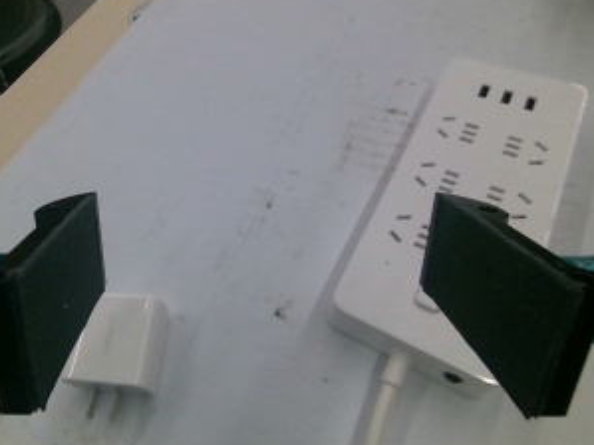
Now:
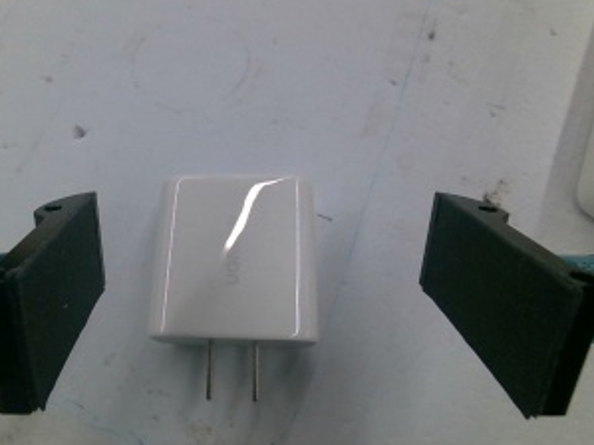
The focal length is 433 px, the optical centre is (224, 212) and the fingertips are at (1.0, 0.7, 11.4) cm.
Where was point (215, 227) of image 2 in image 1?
[104, 321]
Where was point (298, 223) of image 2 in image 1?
[147, 323]
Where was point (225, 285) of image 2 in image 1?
[101, 354]
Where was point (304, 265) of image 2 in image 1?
[145, 346]
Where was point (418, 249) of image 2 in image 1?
[232, 341]
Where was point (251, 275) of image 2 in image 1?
[116, 349]
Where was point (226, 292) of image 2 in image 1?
[101, 357]
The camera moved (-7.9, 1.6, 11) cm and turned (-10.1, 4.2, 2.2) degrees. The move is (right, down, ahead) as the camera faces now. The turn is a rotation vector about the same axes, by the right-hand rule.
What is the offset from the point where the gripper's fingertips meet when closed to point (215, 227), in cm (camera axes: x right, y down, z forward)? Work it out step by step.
Match in image 1: (104, 321)
Lens distortion: small
With the camera's turn undone = (104, 321) rotated by (10.1, -4.2, -2.2) degrees = (76, 249)
Shift in x = 76 - 215 = -139 px
Pixels from centre = 76 - 224 = -148 px
Depth = (focal length * move right - pixels from centre * move ahead) / shift = (433 * (-7.9) - (-148) * 11) / (-139) = (-3420.7 - (-1628)) / (-139) = -1792.7 / (-139) = 12.9 cm
Right of the camera = (x - centre x) * depth / focal length = (215 - 224) * 12.9 / 433 = -0.3 cm
Down from the camera = (y - centre y) * depth / focal length = (227 - 212) * 12.9 / 433 = 0.4 cm
From the fingertips = (right, down, depth) - fingertips = (-0.3, 0.4, 12.9) - (1.0, 0.7, 11.4) = (-1.3, -0.3, 1.5) cm
Is that point where the fingertips would close? no
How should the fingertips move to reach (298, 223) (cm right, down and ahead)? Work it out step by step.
Match in image 1: (147, 323)
Lens distortion: small
With the camera's turn undone = (147, 323) rotated by (10.1, -4.2, -2.2) degrees = (119, 249)
Shift in x = 119 - 298 = -179 px
Pixels from centre = 119 - 224 = -105 px
Depth = (focal length * move right - pixels from centre * move ahead) / shift = (433 * (-7.9) - (-105) * 11) / (-179) = (-3420.7 - (-1155)) / (-179) = -2265.7 / (-179) = 12.7 cm
Right of the camera = (x - centre x) * depth / focal length = (298 - 224) * 12.7 / 433 = 2.2 cm
Down from the camera = (y - centre y) * depth / focal length = (223 - 212) * 12.7 / 433 = 0.3 cm
From the fingertips = (right, down, depth) - fingertips = (2.2, 0.3, 12.7) - (1.0, 0.7, 11.4) = (1.2, -0.4, 1.3) cm
Is that point where the fingertips would close? maybe
